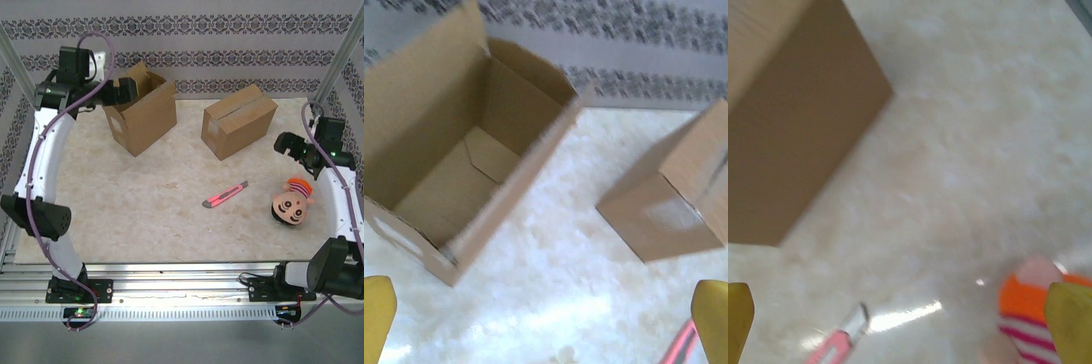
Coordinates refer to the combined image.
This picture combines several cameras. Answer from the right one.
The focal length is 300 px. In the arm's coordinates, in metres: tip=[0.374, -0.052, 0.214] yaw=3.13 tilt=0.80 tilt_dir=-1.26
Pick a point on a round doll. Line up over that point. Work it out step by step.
Round doll: pixel (1034, 311)
Going straight down, the gripper lands at: (965, 283)
Error right in the picture ≈ 0.051 m
Error up in the picture ≈ -0.016 m
Picture right, in the arm's axes = (cos(yaw), sin(yaw)) = (cos(3.13), sin(3.13)) = (-1.000, 0.012)
Picture up, in the arm's axes = (-sin(yaw), cos(yaw)) = (-0.012, -1.000)
Move = error right · picture right + error up · picture up = 0.051 · (-1.000, 0.012) + (-0.016) · (-0.012, -1.000) = (-0.051, 0.017) m
Goal = tip + move = (0.374, -0.052) + (-0.051, 0.017) = (0.323, -0.035) m
Length of the move = √((-0.051)² + 0.017²) = 0.054 m
Lined up before moving (within 0.02 m)? 0.054 ≥ 0.02, so no
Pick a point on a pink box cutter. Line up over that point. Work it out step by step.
Pink box cutter: pixel (836, 343)
Going straight down, the gripper lands at: (965, 283)
Error right in the picture ≈ -0.128 m
Error up in the picture ≈ -0.056 m
Picture right, in the arm's axes = (cos(yaw), sin(yaw)) = (cos(3.13), sin(3.13)) = (-1.000, 0.012)
Picture up, in the arm's axes = (-sin(yaw), cos(yaw)) = (-0.012, -1.000)
Move = error right · picture right + error up · picture up = -0.128 · (-1.000, 0.012) + (-0.056) · (-0.012, -1.000) = (0.129, 0.054) m
Goal = tip + move = (0.374, -0.052) + (0.129, 0.054) = (0.503, 0.002) m
Length of the move = √(0.129² + 0.054²) = 0.140 m
Lined up before moving (within 0.02 m)? 0.140 ≥ 0.02, so no
